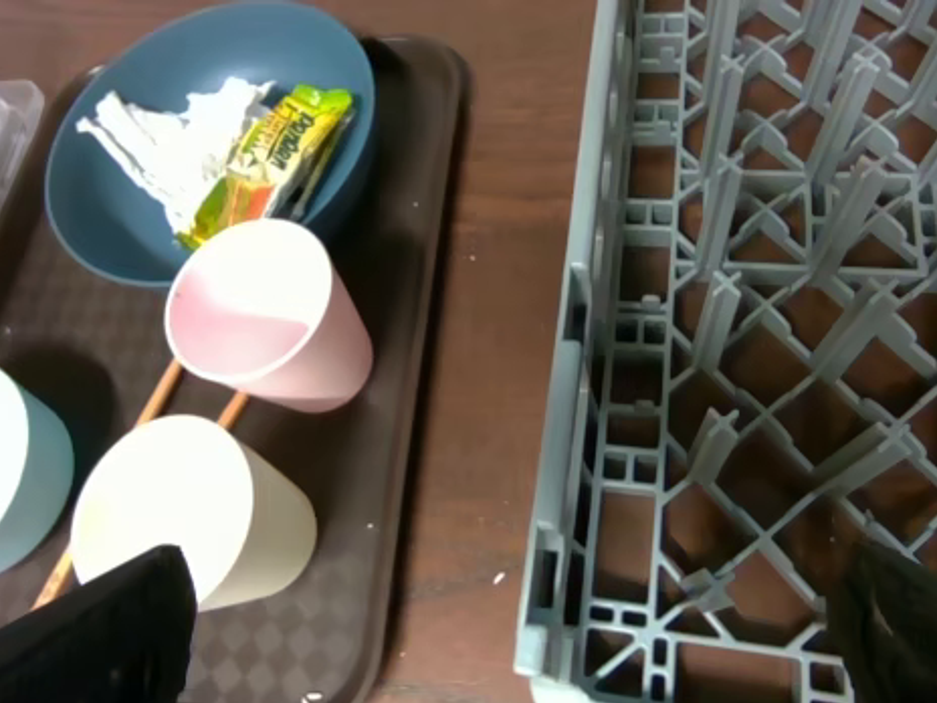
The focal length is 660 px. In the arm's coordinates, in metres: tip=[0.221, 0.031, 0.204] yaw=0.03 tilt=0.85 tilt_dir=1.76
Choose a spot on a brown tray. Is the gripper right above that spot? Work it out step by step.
Brown tray: at (27, 312)
Where the gripper would land: (588, 629)
Offset right in the image ≈ -0.341 m
Offset up in the image ≈ 0.179 m
Image right, in the arm's axes = (cos(yaw), sin(yaw)) = (cos(0.03), sin(0.03)) = (1.000, 0.030)
Image up, in the arm's axes = (-sin(yaw), cos(yaw)) = (-0.030, 1.000)
Move = offset right × image right + offset up × image up = -0.341 × (1.000, 0.030) + 0.179 × (-0.030, 1.000) = (-0.346, 0.169) m
Goal = tip + move = (0.221, 0.031) + (-0.346, 0.169) = (-0.125, 0.200) m
Length of the move = √((-0.346)² + 0.169²) = 0.385 m
Lined up (within 0.02 m)? 0.385 ≥ 0.02, so no
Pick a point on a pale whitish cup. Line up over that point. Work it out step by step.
Pale whitish cup: at (182, 491)
Where the gripper would land: (588, 629)
Offset right in the image ≈ -0.150 m
Offset up in the image ≈ 0.046 m
Image right, in the arm's axes = (cos(yaw), sin(yaw)) = (cos(0.03), sin(0.03)) = (1.000, 0.030)
Image up, in the arm's axes = (-sin(yaw), cos(yaw)) = (-0.030, 1.000)
Move = offset right × image right + offset up × image up = -0.150 × (1.000, 0.030) + 0.046 × (-0.030, 1.000) = (-0.151, 0.042) m
Goal = tip + move = (0.221, 0.031) + (-0.151, 0.042) = (0.070, 0.073) m
Length of the move = √((-0.151)² + 0.042²) = 0.157 m
Lined up before moving (within 0.02 m)? 0.157 ≥ 0.02, so no
